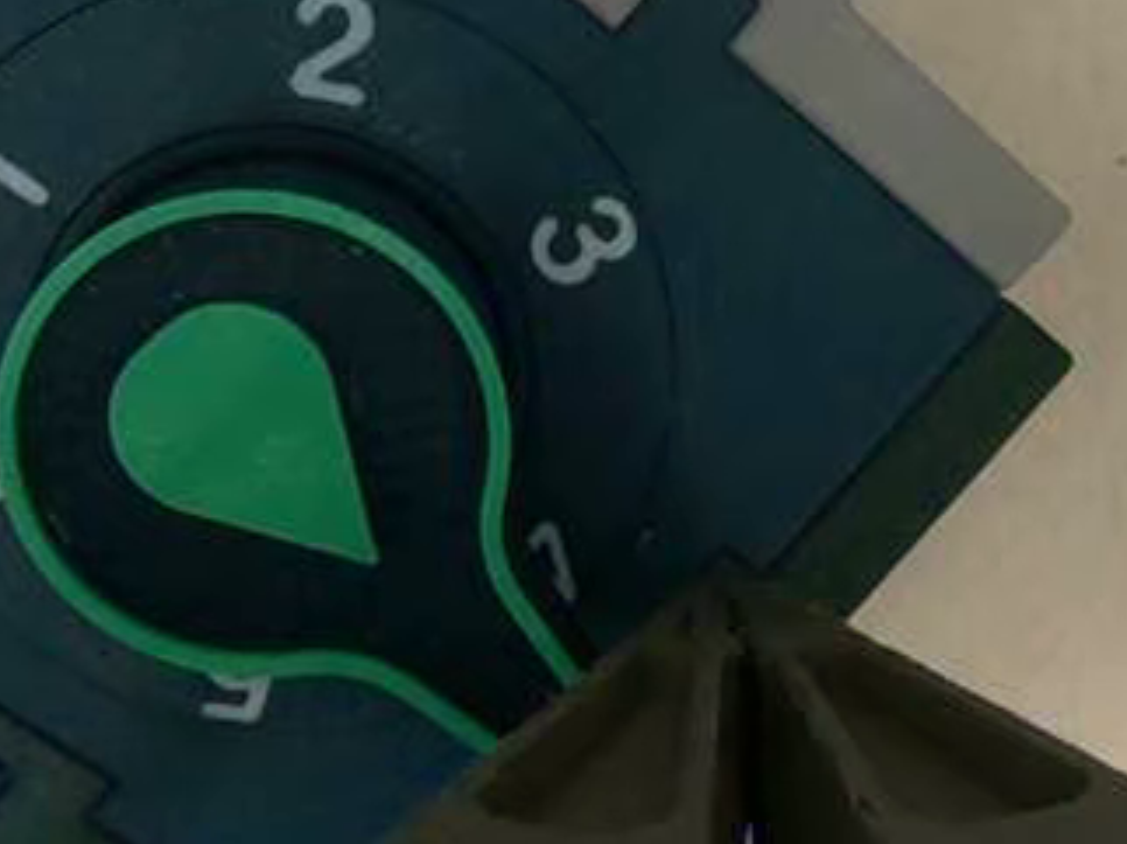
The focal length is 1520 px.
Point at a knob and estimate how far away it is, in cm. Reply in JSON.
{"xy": [246, 439], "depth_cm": 12.5}
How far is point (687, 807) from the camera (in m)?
0.091
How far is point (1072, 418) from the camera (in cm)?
25.3
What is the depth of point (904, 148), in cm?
14.6
